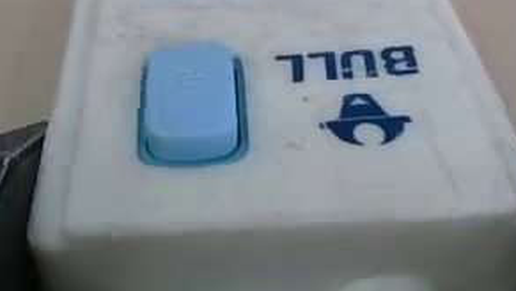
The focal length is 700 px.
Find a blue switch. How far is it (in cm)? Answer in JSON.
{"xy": [192, 119], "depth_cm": 7.8}
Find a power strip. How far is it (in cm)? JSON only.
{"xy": [286, 164], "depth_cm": 7.7}
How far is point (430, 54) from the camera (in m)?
0.088
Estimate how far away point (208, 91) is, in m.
0.081
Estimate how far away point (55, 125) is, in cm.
8.2
